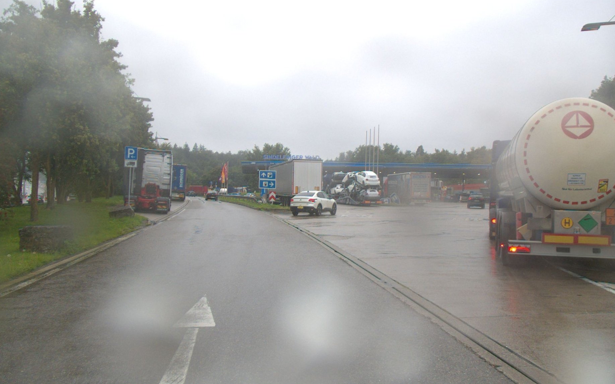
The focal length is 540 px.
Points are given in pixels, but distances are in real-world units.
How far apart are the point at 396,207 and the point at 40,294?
188ft

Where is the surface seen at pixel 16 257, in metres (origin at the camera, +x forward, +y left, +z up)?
(11.35, 6.10, -1.30)

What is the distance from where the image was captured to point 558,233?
976 cm

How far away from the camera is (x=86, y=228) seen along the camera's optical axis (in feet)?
60.5

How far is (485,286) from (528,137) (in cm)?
291

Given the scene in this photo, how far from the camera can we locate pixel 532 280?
9889 mm

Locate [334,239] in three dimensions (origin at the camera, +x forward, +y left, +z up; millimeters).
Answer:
(17818, -898, -1489)

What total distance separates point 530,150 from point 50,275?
9.12 meters

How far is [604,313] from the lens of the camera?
7006 mm

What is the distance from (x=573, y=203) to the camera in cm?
1002

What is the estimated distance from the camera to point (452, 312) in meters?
7.14

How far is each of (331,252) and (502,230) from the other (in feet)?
16.3

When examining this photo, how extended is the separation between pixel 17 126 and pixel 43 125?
2.68 ft

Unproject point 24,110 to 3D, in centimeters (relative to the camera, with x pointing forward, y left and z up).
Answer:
(1824, 953, 264)

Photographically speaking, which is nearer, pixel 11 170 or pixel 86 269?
pixel 86 269

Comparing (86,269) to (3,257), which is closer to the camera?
(86,269)

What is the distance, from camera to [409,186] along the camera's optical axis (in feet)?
220

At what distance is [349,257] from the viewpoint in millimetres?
12989

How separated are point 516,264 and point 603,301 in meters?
1.97

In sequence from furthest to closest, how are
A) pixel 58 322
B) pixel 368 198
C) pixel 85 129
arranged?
pixel 368 198 → pixel 85 129 → pixel 58 322

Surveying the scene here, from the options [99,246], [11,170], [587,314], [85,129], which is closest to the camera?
[587,314]

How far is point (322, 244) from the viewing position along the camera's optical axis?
15977mm

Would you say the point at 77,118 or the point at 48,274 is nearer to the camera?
the point at 48,274
